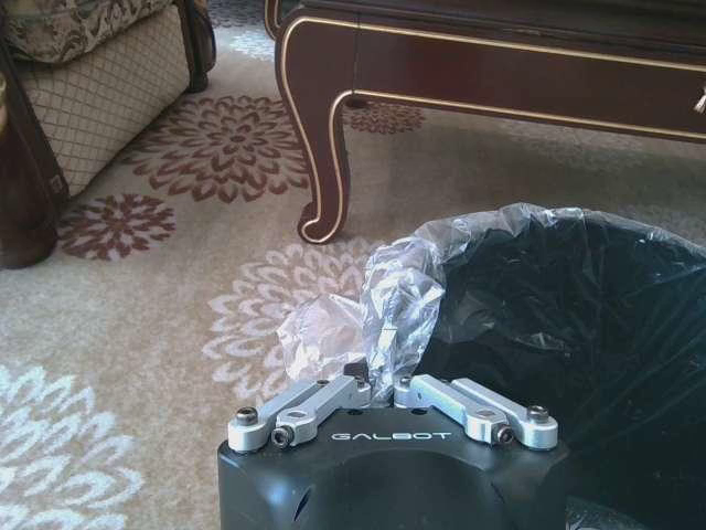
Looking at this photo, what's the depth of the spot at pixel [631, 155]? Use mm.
The camera is 1323mm from the spot at pixel [631, 155].
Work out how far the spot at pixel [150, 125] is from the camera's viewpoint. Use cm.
118.5cm from the camera.
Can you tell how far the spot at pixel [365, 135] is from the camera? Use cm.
125.6cm from the camera.
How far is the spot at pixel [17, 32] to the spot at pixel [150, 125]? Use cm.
Around 51.9cm, point to point.
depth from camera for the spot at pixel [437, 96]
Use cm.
About 66.2cm.
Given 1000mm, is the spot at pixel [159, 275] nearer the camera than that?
Yes
